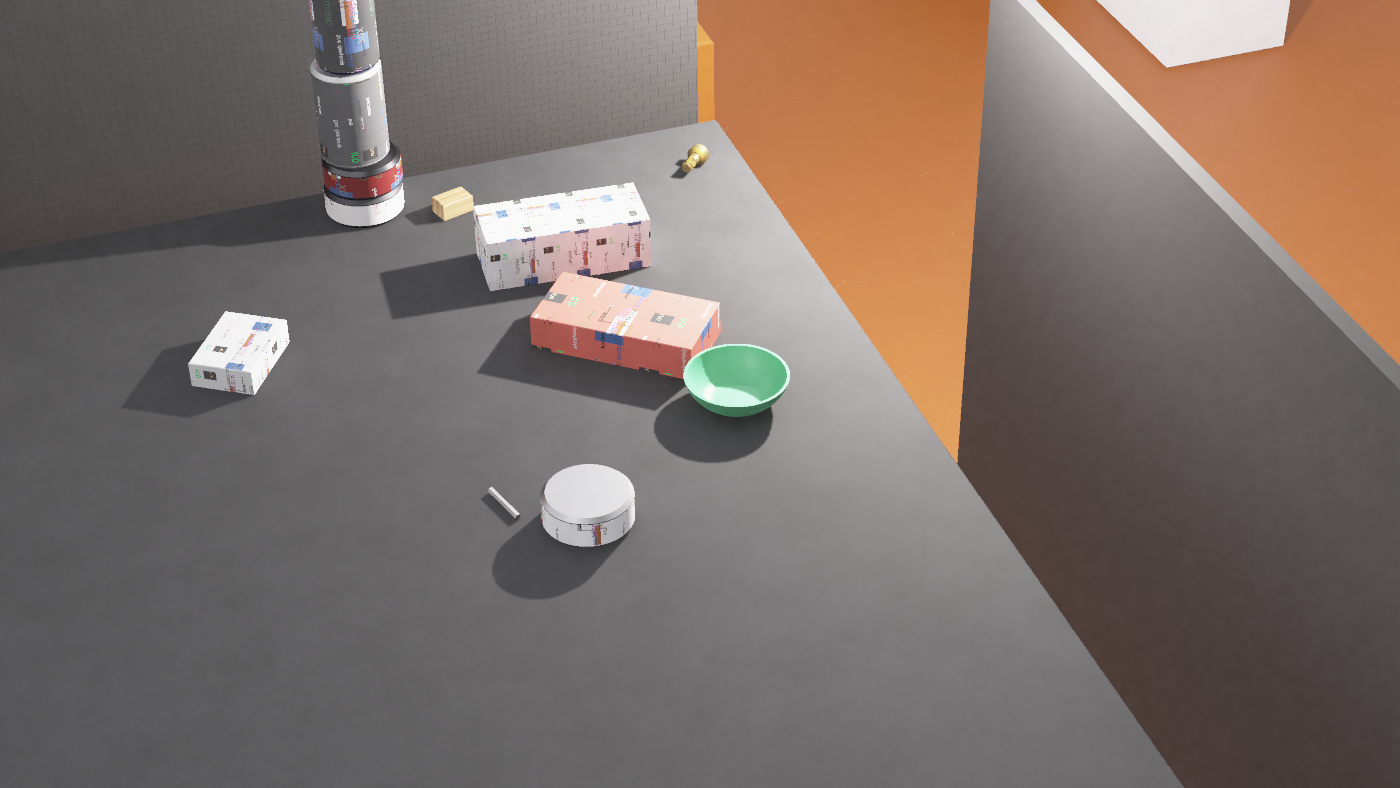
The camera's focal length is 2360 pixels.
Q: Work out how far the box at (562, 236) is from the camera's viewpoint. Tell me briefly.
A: Roughly 2.43 metres.
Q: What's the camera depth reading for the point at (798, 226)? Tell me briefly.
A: It's roughly 3.67 metres from the lens.
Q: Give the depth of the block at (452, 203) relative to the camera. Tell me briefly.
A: Roughly 2.55 metres from the viewpoint.
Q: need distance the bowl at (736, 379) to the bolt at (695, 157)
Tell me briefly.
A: Looks like 0.40 metres.
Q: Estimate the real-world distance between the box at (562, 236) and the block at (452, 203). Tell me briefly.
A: About 0.18 metres.
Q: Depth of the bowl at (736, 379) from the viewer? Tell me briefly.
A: Estimated at 2.31 metres.
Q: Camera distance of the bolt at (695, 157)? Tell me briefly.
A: I'd estimate 2.63 metres.
